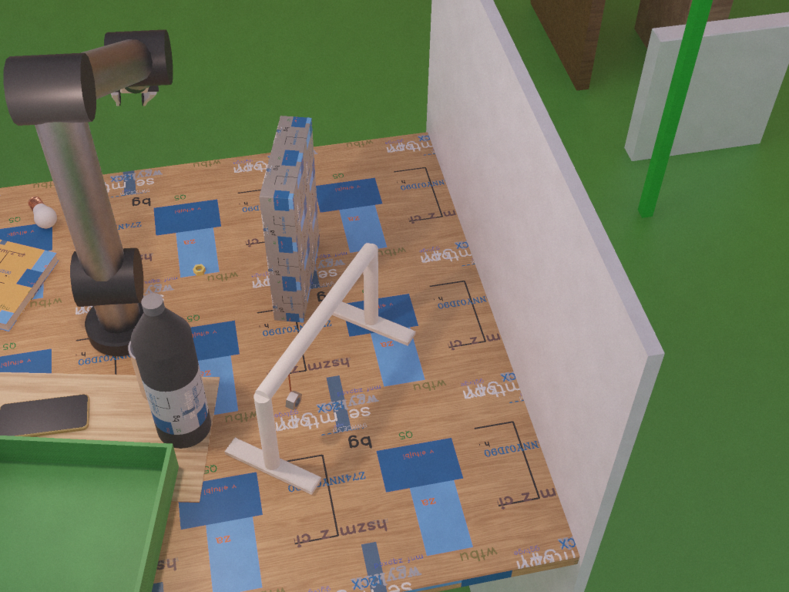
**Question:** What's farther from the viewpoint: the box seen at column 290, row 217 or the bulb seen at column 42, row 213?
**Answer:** bulb

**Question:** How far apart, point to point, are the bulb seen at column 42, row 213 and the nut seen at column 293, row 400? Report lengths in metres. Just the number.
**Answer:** 0.71

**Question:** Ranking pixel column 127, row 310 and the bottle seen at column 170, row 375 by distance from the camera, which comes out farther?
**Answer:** pixel column 127, row 310

